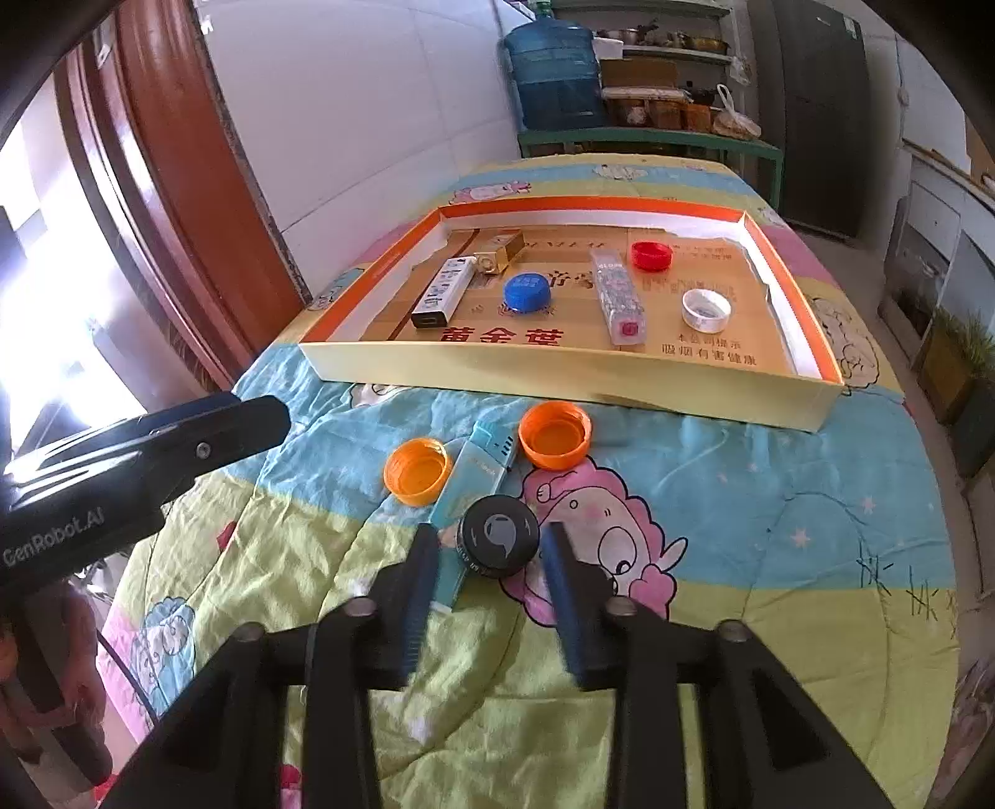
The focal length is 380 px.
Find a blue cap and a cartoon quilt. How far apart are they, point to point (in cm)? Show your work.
Blue cap: pixel (525, 292), depth: about 22.6 cm
Cartoon quilt: pixel (716, 498), depth: about 13.4 cm
Difference across the image: about 13.4 cm
Depth difference = 22.6 - 13.4 = 9.2 cm
Distance = sqrt(difference across the image^2 + depth difference^2) = sqrt(13.4^2 + 9.2^2) = 16.3 cm
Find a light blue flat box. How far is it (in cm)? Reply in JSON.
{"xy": [469, 491], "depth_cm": 14.9}
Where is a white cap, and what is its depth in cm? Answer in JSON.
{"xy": [706, 310], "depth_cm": 19.3}
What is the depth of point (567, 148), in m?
1.43
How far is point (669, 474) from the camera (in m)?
0.15
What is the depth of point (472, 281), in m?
0.27
